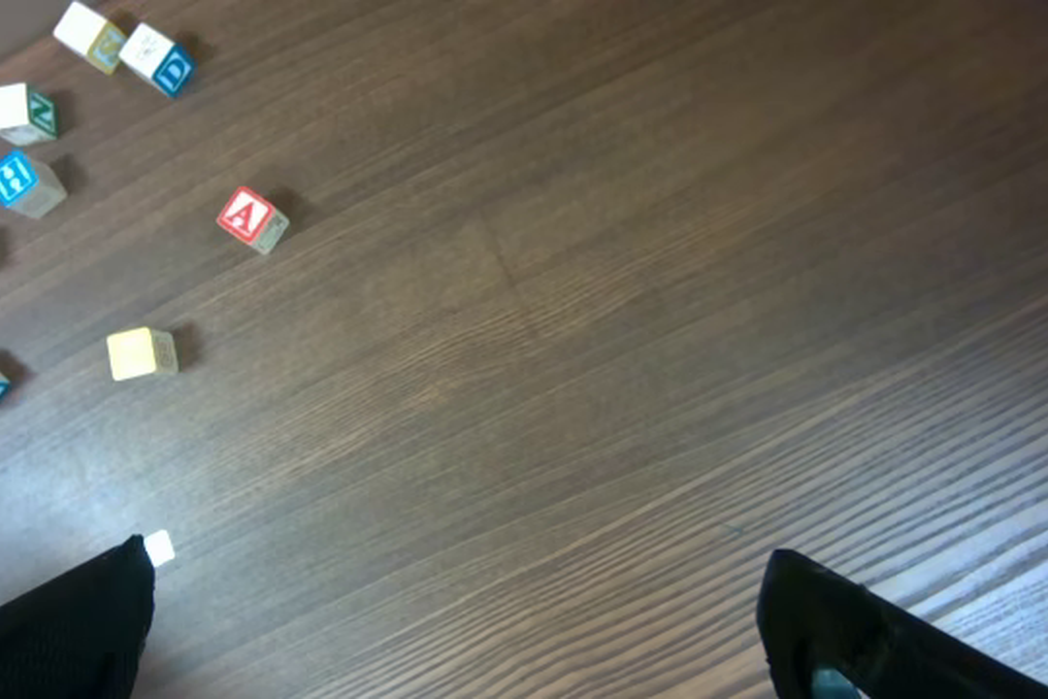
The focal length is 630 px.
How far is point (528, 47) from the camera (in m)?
0.44
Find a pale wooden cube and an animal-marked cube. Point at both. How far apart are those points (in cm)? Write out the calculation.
Pale wooden cube: at (140, 348), depth: about 41.1 cm
Animal-marked cube: at (24, 183), depth: about 43.1 cm
Offset across the image: about 14.6 cm
Depth offset = 43.1 - 41.1 = 2.0 cm
Straight-line distance = sqrt(offset across the image^2 + depth offset^2) = sqrt(14.6^2 + 2.0^2) = 14.7 cm
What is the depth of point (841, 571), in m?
0.39
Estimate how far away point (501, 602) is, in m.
0.41
